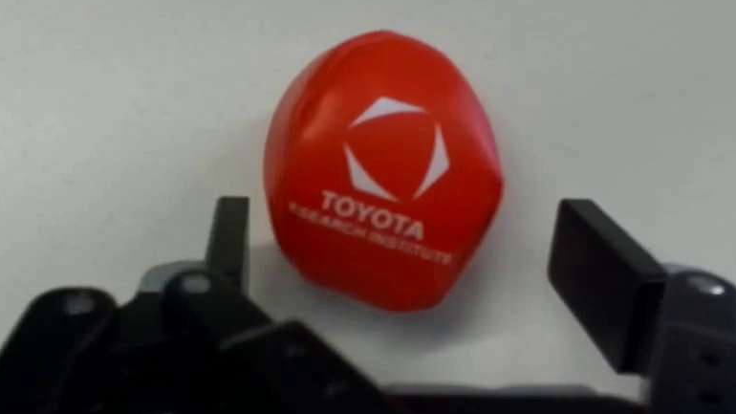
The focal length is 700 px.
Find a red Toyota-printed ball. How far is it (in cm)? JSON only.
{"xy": [382, 158], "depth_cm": 12.7}
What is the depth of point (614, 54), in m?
0.18
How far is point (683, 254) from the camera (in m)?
0.18
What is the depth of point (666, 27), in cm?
17.7
